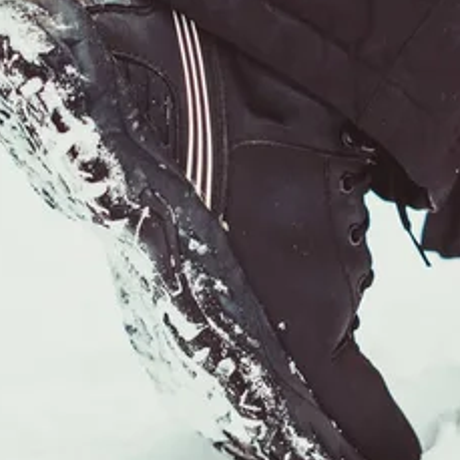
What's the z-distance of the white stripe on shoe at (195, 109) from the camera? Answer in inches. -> 40.6 inches
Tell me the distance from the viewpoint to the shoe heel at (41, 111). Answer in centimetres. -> 98.6 centimetres
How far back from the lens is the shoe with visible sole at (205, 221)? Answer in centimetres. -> 102.7 centimetres
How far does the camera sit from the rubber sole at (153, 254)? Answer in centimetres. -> 100.9 centimetres
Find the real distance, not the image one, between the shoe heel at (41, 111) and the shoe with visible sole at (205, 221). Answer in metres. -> 0.094 metres
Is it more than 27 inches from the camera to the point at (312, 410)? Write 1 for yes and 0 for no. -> 1
